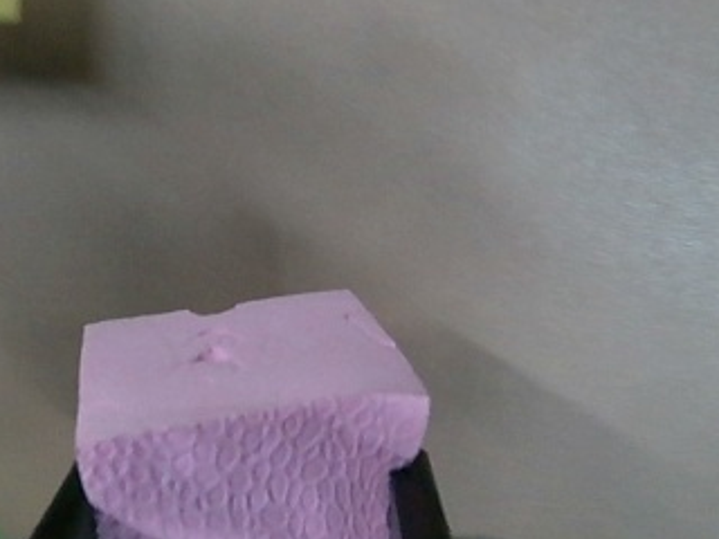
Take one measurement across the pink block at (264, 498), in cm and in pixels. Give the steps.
Real size ≈ 4.8 cm
Opposite edges: (90, 498), (387, 498)
Size in the image = 387 - 90 = 297 px
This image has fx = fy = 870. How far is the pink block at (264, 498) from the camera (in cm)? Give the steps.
Distance from the camera = focal length × real size / size in the image = 870 × 4.8 / 297 = 14.1 cm
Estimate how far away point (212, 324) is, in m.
0.18
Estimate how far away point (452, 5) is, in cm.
23.7
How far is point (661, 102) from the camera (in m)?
0.23
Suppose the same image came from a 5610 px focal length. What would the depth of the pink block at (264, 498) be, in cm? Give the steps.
Distance from the camera = focal length × real size / size in the image = 5610 × 4.8 / 297 = 90.7 cm
